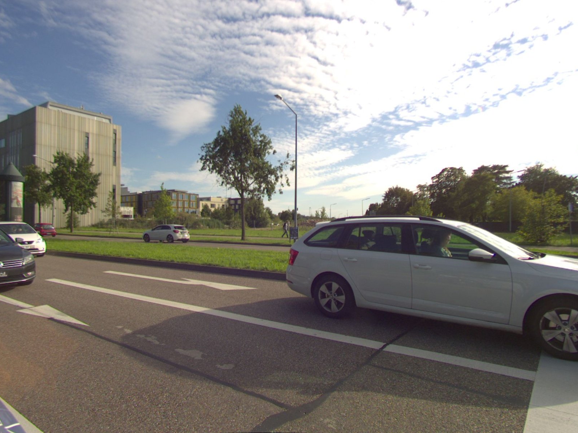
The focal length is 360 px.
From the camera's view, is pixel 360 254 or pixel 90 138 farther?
pixel 90 138

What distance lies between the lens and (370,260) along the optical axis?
4.98m

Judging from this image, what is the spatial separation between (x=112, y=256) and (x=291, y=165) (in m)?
18.3

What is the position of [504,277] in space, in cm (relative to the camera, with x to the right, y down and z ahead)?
(234, 65, 408)

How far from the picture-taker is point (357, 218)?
5.49 metres

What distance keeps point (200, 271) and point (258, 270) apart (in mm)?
1954

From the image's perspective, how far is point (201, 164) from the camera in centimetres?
3061

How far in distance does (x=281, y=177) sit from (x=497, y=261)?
26028 mm

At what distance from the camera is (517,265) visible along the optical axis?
13.6 feet

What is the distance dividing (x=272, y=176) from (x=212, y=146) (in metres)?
6.73

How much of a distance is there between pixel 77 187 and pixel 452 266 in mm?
50413

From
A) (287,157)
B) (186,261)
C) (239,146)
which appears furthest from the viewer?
(287,157)

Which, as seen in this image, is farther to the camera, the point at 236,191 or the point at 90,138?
the point at 90,138

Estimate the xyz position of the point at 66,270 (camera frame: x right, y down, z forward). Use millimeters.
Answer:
(-6961, 1627, 10911)

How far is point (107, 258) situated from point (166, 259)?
10.1ft

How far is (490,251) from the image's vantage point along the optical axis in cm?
477

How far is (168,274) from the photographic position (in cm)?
976

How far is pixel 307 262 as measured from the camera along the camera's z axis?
18.2 ft

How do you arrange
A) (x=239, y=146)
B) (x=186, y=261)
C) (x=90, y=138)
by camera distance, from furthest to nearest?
(x=90, y=138)
(x=239, y=146)
(x=186, y=261)

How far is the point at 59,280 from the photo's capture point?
8894 millimetres

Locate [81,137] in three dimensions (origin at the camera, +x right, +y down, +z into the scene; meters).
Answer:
(-44.50, -16.55, 74.95)

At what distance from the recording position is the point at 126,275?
9.88 metres

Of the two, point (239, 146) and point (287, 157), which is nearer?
point (239, 146)
